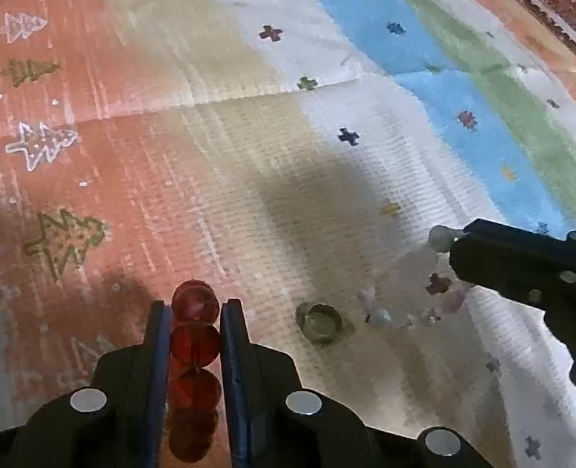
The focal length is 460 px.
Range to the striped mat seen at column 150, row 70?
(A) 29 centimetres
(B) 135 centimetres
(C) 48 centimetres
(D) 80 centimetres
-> (A)
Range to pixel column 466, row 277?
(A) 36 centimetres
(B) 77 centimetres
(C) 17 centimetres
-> (C)
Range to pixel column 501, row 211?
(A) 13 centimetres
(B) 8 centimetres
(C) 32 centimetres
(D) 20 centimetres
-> (C)
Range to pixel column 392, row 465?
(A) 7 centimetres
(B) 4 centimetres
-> (A)
